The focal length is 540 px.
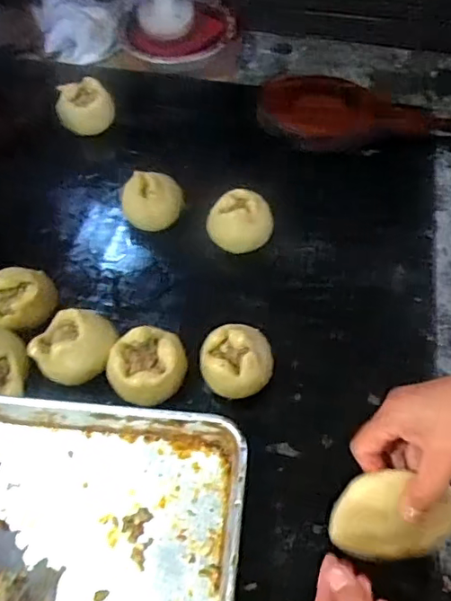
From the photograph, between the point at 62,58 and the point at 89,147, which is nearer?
the point at 89,147

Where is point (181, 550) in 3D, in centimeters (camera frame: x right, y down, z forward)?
(-4.0, 22.5, 48.9)

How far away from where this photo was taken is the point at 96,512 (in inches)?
20.26

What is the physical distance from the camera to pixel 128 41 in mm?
850

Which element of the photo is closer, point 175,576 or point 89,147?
point 175,576

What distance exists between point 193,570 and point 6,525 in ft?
0.596

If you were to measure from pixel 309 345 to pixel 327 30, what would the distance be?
665 millimetres

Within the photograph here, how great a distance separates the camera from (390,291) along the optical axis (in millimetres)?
643

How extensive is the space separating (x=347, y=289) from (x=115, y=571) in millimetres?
386

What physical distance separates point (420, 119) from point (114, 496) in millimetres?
656

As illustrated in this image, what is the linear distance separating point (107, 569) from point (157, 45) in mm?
730

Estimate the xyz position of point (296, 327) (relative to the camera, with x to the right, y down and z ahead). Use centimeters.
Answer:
(8.2, 3.1, 62.1)

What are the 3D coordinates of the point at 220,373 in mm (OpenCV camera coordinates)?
(-5, 73, 542)

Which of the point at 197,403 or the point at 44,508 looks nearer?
the point at 44,508

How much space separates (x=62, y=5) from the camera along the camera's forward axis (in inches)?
34.72

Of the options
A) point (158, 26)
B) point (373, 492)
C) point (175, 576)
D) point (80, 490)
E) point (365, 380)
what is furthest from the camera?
point (158, 26)

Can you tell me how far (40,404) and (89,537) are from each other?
13.1 cm

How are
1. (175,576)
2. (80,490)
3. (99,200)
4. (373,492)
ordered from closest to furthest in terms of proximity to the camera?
1. (373,492)
2. (175,576)
3. (80,490)
4. (99,200)

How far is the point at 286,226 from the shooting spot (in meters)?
0.699

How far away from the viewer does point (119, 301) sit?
2.138 ft

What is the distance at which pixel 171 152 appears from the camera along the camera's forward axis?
2.561ft

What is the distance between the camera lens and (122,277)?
665 mm

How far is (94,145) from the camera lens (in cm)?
77.9
